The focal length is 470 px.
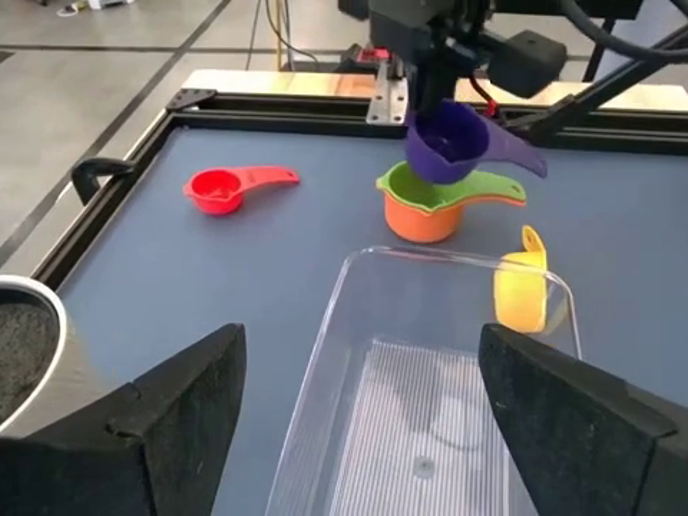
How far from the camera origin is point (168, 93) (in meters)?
2.487

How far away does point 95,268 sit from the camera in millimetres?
475

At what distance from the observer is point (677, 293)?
1.425ft

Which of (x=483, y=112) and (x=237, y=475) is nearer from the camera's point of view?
(x=237, y=475)

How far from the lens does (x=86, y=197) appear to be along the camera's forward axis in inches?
22.28

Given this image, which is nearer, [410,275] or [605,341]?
[410,275]

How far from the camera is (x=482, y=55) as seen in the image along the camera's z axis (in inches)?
13.40

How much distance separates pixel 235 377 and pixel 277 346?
318 mm

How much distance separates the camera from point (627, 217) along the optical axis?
1.661ft

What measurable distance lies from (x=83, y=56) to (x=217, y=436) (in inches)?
137.17

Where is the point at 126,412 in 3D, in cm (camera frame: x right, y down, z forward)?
(-3.1, 2.2, 6.3)

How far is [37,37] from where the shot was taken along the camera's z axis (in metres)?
3.113

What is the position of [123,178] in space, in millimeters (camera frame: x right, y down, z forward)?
(-271, -98, 559)

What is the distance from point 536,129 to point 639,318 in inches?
10.74

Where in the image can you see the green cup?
[455, 187]

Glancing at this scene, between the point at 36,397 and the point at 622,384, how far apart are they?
0.851 ft

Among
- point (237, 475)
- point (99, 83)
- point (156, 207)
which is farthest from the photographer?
point (99, 83)

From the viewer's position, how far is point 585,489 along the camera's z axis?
0.072 meters
